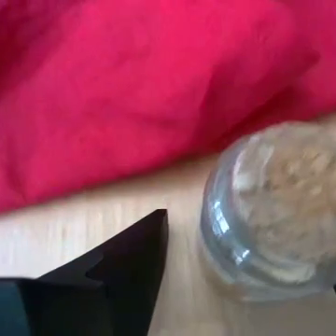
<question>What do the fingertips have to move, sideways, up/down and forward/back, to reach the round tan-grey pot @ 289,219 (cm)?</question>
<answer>right: 0.7 cm, up: 2.4 cm, back: 4.1 cm</answer>
